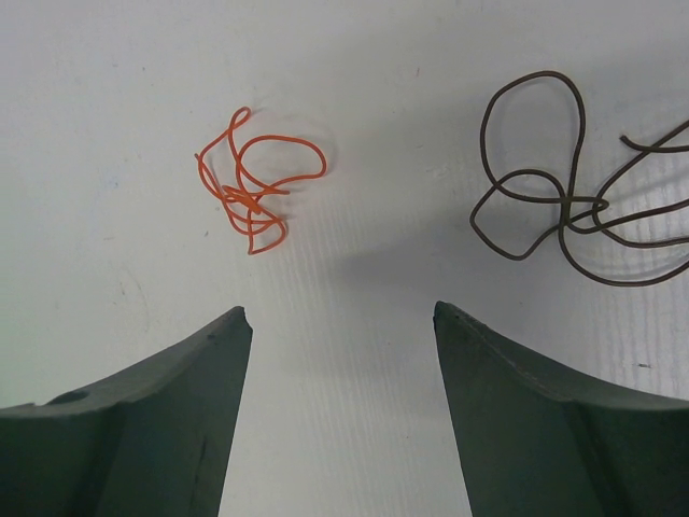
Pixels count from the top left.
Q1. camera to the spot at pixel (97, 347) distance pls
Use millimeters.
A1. 296mm

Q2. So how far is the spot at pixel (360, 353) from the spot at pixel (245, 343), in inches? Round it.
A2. 3in

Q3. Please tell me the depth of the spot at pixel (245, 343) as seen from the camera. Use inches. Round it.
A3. 6in

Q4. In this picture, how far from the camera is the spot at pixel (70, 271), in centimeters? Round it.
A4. 29cm

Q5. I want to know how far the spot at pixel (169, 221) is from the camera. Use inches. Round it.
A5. 10in

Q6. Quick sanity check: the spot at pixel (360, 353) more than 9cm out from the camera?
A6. yes

